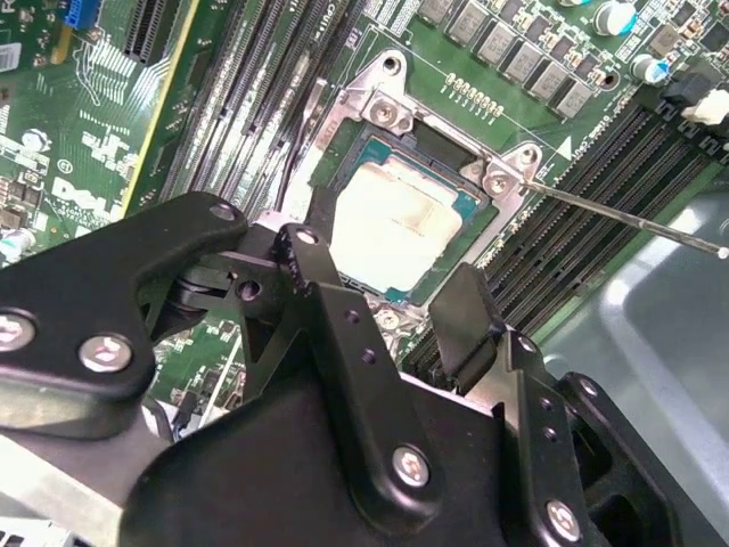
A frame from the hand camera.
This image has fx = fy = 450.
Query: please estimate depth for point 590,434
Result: ~103 millimeters
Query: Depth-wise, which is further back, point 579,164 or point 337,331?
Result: point 579,164
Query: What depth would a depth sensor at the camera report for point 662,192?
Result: ~158 millimeters
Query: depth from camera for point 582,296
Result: ~187 millimeters
